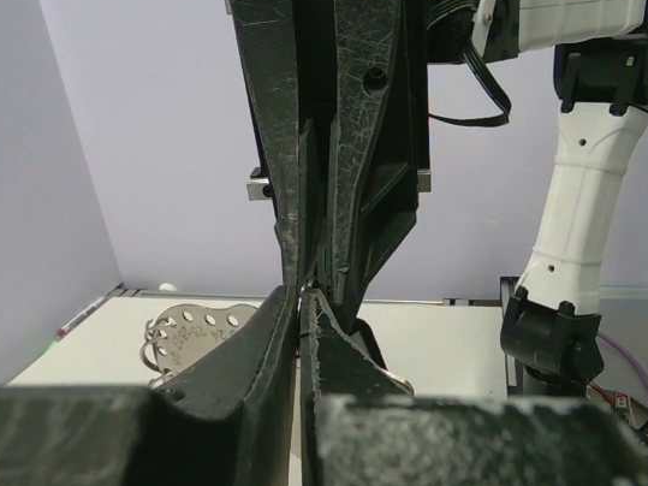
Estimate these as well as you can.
The z-distance from the camera to the spot at pixel (563, 203) is 0.487 metres.
Looking at the spot at pixel (625, 211) and the spot at pixel (628, 17), the camera sits closer to the spot at pixel (628, 17).
The spot at pixel (112, 36) has a depth from the camera of 0.860 metres.
The image puts the spot at pixel (108, 123) at a depth of 0.934 metres.
